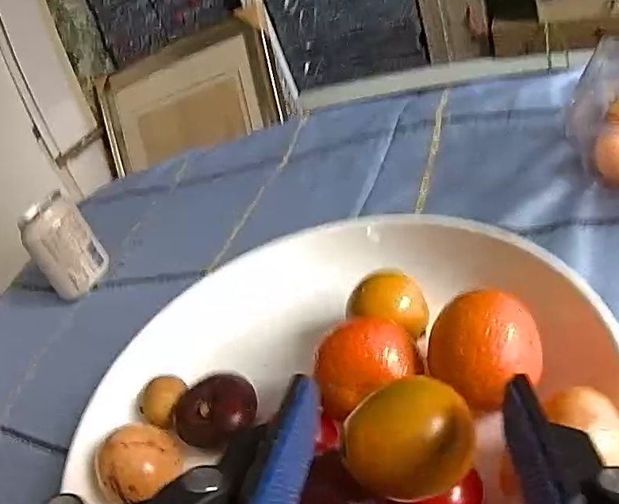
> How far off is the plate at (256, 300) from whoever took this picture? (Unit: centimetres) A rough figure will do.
I'd estimate 28 centimetres.
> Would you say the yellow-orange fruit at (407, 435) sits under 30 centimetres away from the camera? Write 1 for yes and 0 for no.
1
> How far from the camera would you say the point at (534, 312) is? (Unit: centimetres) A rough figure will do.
Around 19 centimetres.
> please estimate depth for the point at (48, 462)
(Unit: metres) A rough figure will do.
I'd estimate 0.27 metres.
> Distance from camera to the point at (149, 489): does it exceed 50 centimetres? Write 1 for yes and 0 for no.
0
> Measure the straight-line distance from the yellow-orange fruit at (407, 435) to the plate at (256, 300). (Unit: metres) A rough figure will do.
They're about 0.18 metres apart.
